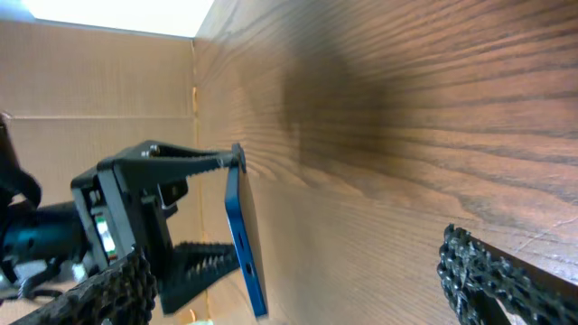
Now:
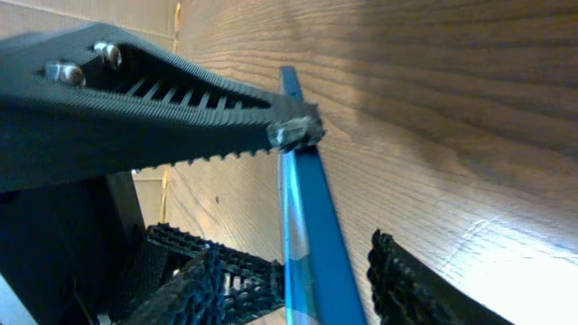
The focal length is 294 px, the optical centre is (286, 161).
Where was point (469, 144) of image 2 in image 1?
[467, 191]
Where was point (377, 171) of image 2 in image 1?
[393, 223]
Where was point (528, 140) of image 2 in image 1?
[516, 182]
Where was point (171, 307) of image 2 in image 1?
on the gripper
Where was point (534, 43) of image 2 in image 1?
[495, 100]
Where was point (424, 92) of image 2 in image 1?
[418, 148]
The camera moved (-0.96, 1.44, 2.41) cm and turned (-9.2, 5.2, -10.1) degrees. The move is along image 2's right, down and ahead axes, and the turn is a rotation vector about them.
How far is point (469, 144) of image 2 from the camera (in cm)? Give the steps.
Match in image 1: (467, 191)
Lens distortion: small
Corrected for the turn = (467, 191) rotated by (9.2, -5.2, 10.1) degrees = (427, 171)
Disparity in x = 427 - 469 = -42 px
Pixels from centre = 427 - 286 = 141 px
Depth = (focal length × move right - pixels from centre × move ahead) / disparity = (294 × (-0.96) - 141 × 2.41) / (-42) = (-282.24 - 339.81) / (-42) = -622.05 / (-42) = 14.8 cm
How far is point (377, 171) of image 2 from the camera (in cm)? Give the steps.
Match in image 1: (393, 223)
Lens distortion: small
Corrected for the turn = (393, 223) rotated by (9.2, -5.2, 10.1) degrees = (354, 189)
Disparity in x = 354 - 377 = -23 px
Pixels from centre = 354 - 286 = 68 px
Depth = (focal length × move right - pixels from centre × move ahead) / disparity = (294 × (-0.96) - 68 × 2.41) / (-23) = (-282.24 - 163.88) / (-23) = -446.12 / (-23) = 19.4 cm
